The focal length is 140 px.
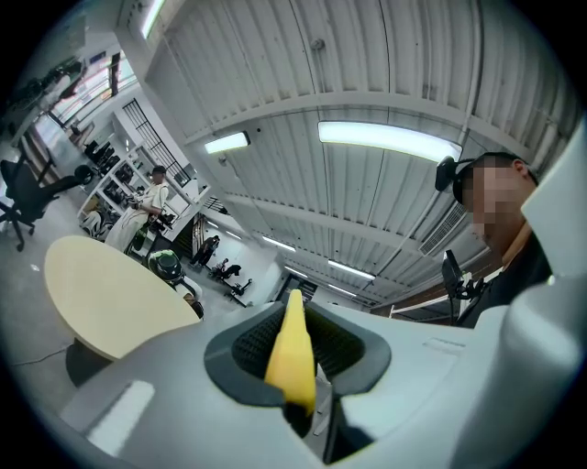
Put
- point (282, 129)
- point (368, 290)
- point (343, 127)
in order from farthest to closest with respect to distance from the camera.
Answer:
1. point (368, 290)
2. point (282, 129)
3. point (343, 127)

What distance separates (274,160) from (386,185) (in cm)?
167.9

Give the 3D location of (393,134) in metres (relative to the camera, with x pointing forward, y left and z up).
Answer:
(0.784, -0.750, 0.742)

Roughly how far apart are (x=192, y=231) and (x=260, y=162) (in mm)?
6233

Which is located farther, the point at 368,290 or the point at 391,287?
the point at 368,290

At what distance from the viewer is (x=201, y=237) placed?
6393 millimetres

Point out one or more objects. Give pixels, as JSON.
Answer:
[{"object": "knife", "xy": [294, 348]}]

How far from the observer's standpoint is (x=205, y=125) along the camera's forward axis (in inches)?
78.48

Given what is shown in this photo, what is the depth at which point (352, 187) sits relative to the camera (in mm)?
1793

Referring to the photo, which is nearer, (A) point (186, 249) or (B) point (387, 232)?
(B) point (387, 232)

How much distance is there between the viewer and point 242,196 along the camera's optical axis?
3626 mm

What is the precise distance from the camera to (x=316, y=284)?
6521 millimetres

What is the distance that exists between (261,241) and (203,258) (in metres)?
2.929

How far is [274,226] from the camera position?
13.885 ft

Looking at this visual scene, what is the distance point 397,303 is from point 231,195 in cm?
607.8

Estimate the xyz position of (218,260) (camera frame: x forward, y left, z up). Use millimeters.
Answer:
(6250, 3661, -1401)

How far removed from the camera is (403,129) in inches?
28.22

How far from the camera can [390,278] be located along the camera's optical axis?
329.2cm
